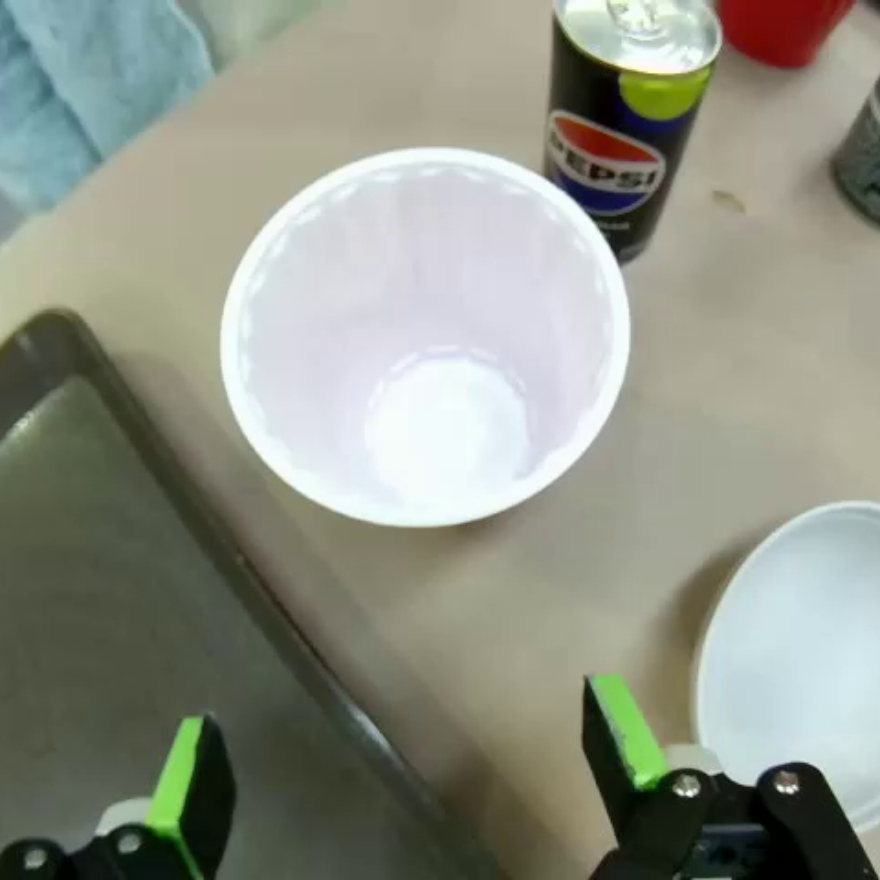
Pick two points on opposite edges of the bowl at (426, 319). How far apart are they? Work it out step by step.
Physical size ~ 10.5 cm
Edges: (222, 337), (627, 337)
Size in pixels = 627 - 222 = 405 px
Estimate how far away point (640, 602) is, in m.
0.229
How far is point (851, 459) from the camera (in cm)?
22.8
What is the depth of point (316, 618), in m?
0.236
